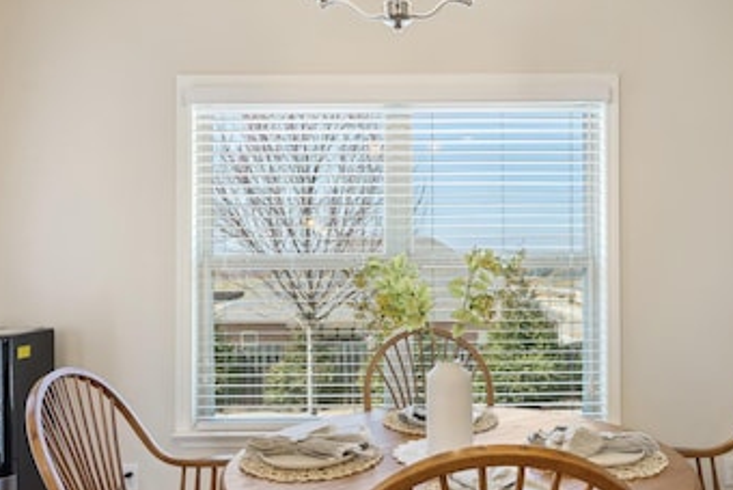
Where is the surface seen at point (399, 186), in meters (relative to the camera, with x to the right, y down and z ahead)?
(0.15, -0.25, 3.02)

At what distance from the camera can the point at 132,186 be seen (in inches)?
121

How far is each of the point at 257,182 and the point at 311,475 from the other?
164 cm

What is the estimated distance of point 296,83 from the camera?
300 cm

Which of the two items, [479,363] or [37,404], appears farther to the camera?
[479,363]

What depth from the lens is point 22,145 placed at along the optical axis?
10.2 ft

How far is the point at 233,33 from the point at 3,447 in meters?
1.86

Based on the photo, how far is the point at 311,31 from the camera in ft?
9.92

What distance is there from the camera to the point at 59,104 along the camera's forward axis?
3099mm

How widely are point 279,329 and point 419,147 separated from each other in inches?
39.1

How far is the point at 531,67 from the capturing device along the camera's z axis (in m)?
2.96

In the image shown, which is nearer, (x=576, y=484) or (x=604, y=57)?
(x=576, y=484)

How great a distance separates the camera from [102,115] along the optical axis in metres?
3.09

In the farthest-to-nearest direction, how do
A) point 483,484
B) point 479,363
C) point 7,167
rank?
point 7,167 → point 479,363 → point 483,484

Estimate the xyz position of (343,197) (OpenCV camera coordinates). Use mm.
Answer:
(-91, -202, 3034)

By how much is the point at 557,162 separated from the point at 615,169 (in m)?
0.25

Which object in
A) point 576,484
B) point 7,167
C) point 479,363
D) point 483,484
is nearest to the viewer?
point 483,484

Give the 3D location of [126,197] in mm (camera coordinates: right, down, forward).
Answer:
(-1018, -198, 3067)

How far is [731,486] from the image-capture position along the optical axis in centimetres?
284

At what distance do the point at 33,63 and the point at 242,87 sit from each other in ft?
2.96

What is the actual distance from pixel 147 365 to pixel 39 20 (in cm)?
154

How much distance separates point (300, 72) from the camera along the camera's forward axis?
3021mm

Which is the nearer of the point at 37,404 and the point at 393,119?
the point at 37,404
